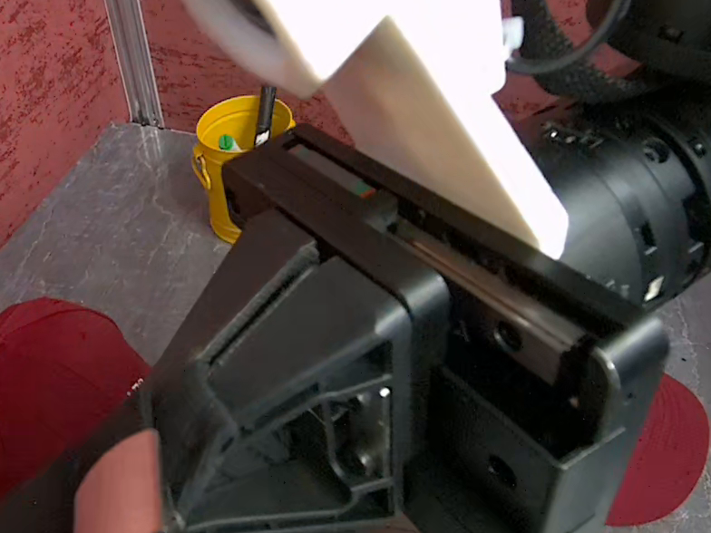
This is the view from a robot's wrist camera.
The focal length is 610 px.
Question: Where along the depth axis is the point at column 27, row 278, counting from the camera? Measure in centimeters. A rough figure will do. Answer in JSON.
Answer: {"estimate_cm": 61}

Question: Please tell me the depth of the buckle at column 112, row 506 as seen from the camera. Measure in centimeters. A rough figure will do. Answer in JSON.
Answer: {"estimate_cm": 10}

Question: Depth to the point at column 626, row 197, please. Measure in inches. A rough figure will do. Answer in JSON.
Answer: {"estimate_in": 6}

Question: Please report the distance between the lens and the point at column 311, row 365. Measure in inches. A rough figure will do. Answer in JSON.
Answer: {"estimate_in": 5}

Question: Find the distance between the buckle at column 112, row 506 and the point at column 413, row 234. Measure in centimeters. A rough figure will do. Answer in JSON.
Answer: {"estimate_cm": 8}

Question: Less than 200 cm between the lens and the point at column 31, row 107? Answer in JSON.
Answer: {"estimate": true}

